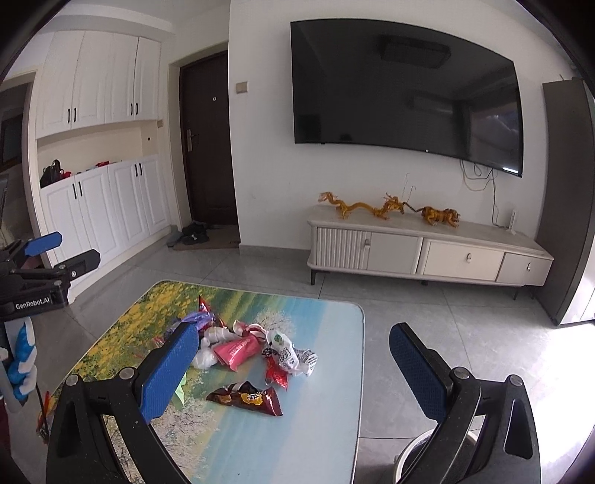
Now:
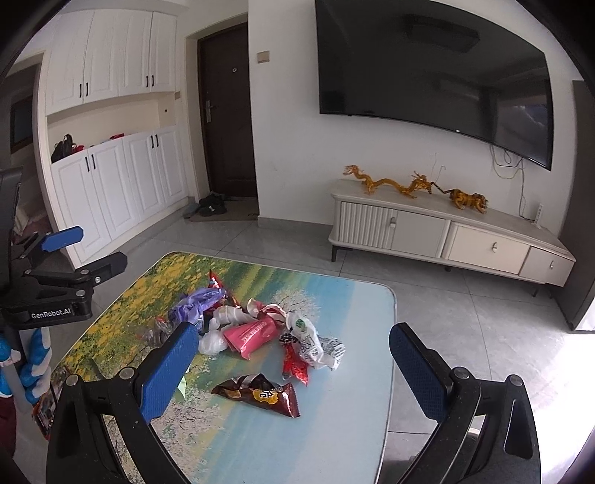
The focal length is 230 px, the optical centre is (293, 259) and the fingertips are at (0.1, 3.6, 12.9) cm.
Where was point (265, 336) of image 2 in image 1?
[249, 350]
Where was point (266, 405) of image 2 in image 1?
[253, 407]
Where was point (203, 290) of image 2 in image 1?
[194, 314]
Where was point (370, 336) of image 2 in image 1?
[341, 348]
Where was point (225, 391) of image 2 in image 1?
[218, 397]
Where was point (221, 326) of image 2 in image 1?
[211, 344]
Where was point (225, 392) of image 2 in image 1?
[218, 398]
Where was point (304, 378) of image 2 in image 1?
[283, 383]
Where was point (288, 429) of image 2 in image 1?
[273, 427]
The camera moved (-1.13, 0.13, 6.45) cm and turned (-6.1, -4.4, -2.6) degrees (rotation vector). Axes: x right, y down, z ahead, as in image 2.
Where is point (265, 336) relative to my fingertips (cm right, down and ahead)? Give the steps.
Same point in image 1: (249, 350)
Lens distortion: too large to triangulate
Estimated depth ≈ 32.9 cm
Right of the camera ≈ -4.3 cm
Down from the camera ≈ 11.4 cm
Offset = (right, down, depth) - fingertips = (-4.3, 11.4, 32.9) - (0.1, 3.6, 12.9) = (-4.4, 7.8, 20.0) cm
Would closing now pinch that exact spot? no
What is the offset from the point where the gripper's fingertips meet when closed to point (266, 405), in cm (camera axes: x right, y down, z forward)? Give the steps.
Same point in image 1: (253, 407)
Lens distortion: too large to triangulate
Estimated depth ≈ 23.7 cm
Right of the camera ≈ -3.3 cm
Down from the camera ≈ 17.7 cm
Offset = (right, down, depth) - fingertips = (-3.3, 17.7, 23.7) - (0.1, 3.6, 12.9) = (-3.4, 14.1, 10.8) cm
Would closing now pinch that exact spot? no
